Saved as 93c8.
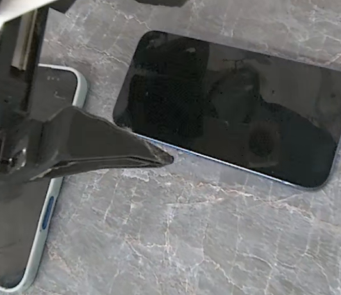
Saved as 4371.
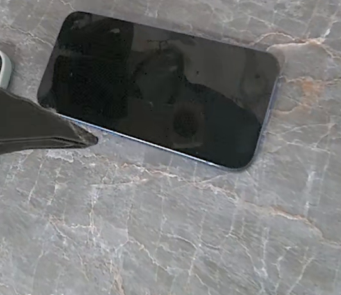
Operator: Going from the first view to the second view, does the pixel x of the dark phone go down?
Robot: Yes.
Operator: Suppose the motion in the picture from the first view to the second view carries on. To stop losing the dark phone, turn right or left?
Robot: Left.
